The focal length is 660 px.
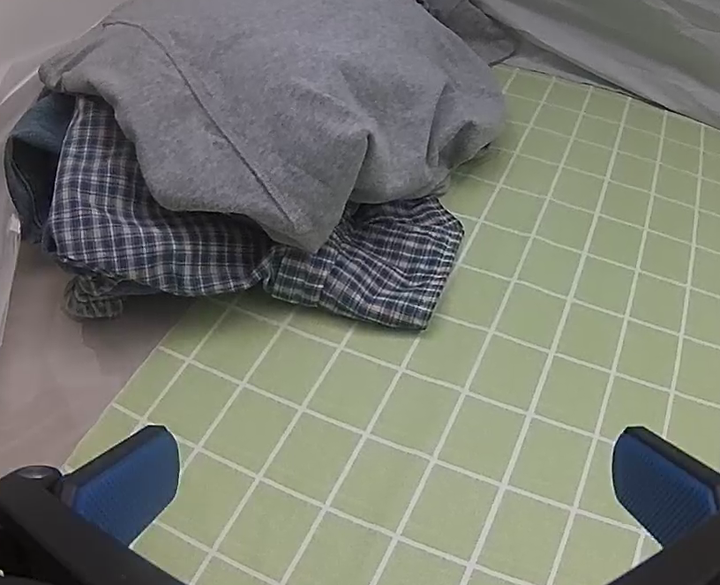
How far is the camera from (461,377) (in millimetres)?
337

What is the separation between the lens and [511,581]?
257 millimetres

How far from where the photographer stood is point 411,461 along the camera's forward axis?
302 mm

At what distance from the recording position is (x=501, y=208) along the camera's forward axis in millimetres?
436

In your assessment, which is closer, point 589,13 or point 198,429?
point 198,429

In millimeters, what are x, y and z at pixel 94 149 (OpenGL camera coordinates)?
(-152, 80, -346)

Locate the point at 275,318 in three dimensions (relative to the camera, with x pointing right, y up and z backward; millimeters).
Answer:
(-47, -15, -367)

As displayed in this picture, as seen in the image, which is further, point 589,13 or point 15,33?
point 589,13

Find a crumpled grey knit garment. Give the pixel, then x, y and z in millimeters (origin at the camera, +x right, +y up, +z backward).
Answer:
(273, 86), at (-48, 114, -348)

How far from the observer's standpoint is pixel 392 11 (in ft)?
1.38

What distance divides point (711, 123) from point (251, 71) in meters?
0.42

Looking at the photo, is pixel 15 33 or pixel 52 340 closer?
pixel 52 340

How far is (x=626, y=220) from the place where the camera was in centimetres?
42.8

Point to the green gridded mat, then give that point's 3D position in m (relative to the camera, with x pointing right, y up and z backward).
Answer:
[573,306], at (0.126, -0.009, -0.371)

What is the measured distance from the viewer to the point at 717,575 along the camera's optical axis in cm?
6.4

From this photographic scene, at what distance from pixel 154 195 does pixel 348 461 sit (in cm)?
17.2

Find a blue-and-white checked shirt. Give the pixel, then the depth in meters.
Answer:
(256, 253), 0.363 meters

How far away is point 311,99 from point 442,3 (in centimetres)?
33.7

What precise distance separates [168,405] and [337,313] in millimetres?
107

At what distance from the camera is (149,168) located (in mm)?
338
